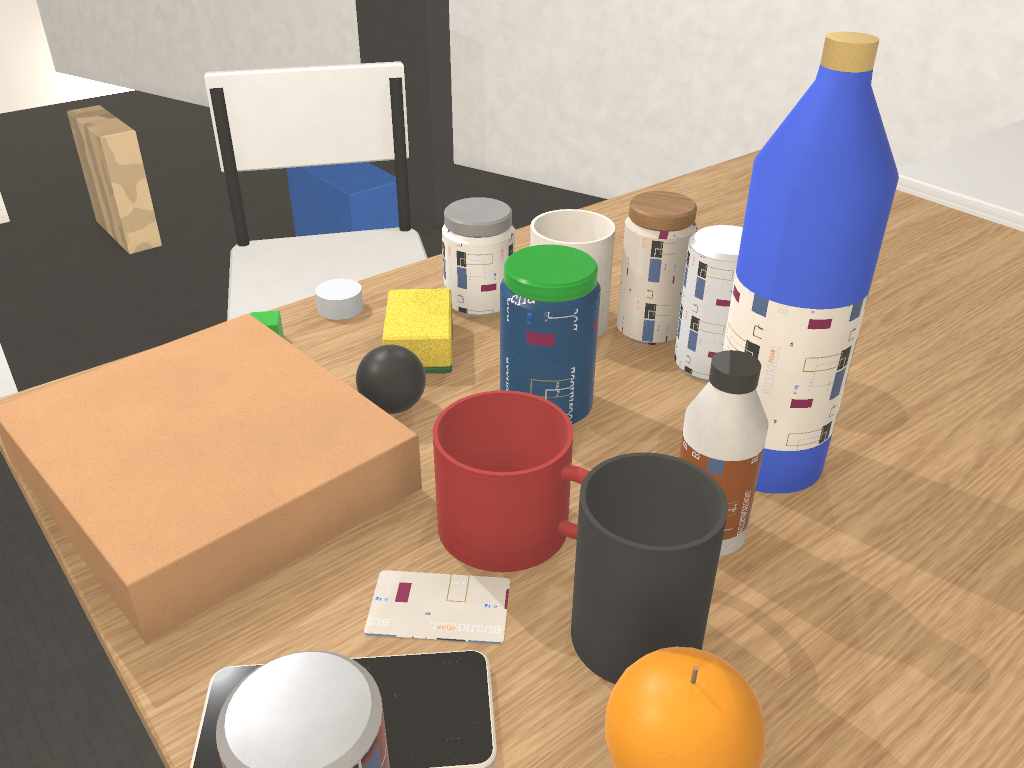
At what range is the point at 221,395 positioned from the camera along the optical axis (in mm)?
667

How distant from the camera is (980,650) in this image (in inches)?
21.19

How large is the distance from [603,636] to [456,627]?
0.10m

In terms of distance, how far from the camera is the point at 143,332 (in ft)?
8.68

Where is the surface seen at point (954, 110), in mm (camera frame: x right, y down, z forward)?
(1354, -837, 2728)

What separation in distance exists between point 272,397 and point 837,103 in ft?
1.42

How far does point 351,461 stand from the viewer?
0.60m

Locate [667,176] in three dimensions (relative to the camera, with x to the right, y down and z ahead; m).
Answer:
(0.582, -0.777, 3.337)

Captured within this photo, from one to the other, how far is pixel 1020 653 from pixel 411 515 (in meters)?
0.40

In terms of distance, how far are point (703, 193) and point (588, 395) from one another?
52.5 cm

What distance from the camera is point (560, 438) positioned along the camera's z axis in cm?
60.6

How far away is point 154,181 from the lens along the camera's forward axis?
364.1cm

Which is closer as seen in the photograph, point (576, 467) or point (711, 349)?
point (576, 467)

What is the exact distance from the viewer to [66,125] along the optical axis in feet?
13.85

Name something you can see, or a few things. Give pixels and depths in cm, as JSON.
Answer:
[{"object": "box", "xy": [205, 466], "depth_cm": 59.8}, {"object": "ball", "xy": [391, 378], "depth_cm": 69.9}]

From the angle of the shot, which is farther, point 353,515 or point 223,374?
point 223,374

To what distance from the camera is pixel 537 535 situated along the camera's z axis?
0.58m

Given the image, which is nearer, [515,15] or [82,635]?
[82,635]
